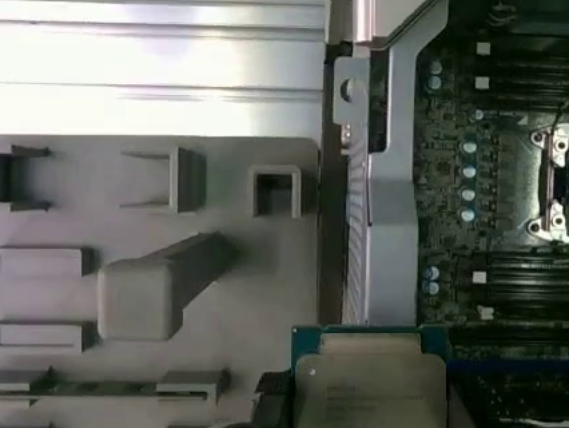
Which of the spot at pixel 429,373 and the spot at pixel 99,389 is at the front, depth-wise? the spot at pixel 429,373
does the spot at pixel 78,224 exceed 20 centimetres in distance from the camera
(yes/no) yes
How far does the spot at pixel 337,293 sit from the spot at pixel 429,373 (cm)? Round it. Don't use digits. nineteen centimetres
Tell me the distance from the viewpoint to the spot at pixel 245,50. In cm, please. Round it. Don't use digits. thirty-four centimetres
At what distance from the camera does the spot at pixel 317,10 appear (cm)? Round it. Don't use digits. thirty-three centimetres
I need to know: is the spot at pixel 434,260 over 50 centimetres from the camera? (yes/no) no
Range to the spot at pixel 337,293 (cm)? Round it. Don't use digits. thirty-three centimetres
